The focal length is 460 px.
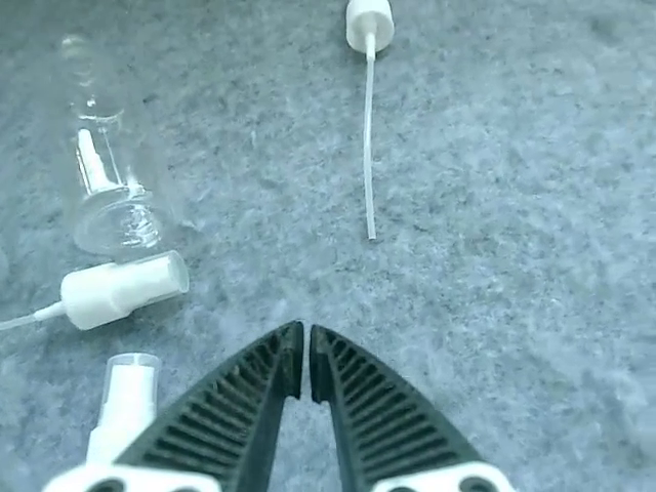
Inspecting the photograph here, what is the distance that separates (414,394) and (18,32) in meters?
0.301

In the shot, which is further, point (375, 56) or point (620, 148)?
point (375, 56)

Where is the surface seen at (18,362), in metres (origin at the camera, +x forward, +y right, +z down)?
(0.180, -0.125, 0.045)

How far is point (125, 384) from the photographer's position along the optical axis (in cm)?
15.9

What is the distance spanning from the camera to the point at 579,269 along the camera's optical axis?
0.173 m

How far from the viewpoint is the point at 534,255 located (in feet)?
0.580

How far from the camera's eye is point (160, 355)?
175 mm

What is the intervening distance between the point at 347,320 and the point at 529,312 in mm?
66

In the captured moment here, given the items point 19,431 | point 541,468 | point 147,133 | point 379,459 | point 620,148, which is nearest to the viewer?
point 379,459

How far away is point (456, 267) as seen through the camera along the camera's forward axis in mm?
178

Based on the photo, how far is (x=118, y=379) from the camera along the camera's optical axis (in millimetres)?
161

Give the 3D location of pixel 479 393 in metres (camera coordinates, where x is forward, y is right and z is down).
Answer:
(0.158, 0.048, 0.050)

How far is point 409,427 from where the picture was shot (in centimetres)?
8.9

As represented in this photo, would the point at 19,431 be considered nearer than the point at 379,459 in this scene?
No

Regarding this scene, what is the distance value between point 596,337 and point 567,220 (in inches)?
1.82

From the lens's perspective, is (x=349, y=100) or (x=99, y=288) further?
(x=349, y=100)

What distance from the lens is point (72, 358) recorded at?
0.178 m

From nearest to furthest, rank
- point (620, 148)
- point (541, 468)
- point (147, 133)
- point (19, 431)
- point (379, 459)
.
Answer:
1. point (379, 459)
2. point (541, 468)
3. point (19, 431)
4. point (620, 148)
5. point (147, 133)

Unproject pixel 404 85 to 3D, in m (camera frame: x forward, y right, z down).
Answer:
(0.218, 0.030, -0.076)

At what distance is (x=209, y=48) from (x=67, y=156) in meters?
0.089

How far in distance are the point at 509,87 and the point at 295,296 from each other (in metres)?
0.136

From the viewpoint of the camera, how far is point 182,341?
17.6 cm

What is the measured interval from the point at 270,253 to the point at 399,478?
4.83 inches
